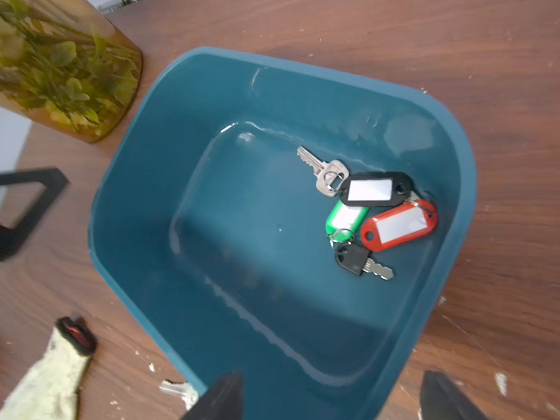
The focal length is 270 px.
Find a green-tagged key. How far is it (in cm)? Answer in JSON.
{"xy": [344, 220], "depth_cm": 18.8}
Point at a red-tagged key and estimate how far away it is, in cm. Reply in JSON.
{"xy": [403, 224], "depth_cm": 17.1}
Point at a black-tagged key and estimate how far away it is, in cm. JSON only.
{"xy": [366, 188], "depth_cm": 18.6}
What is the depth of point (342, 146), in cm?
20.4
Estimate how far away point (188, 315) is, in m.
0.189
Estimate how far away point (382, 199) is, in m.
0.180
